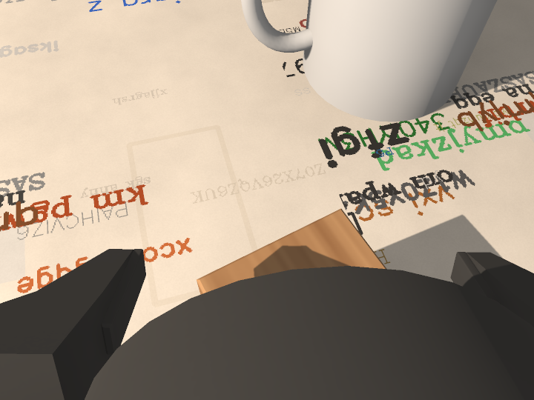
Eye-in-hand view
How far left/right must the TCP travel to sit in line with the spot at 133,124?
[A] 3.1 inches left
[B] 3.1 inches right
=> A
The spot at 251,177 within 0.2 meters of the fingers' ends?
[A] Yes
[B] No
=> A
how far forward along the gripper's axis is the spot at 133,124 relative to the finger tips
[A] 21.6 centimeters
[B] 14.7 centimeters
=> B
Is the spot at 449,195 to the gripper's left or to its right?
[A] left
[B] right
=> B
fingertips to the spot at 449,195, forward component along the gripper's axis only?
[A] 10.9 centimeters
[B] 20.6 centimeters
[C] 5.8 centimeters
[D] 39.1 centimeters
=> A
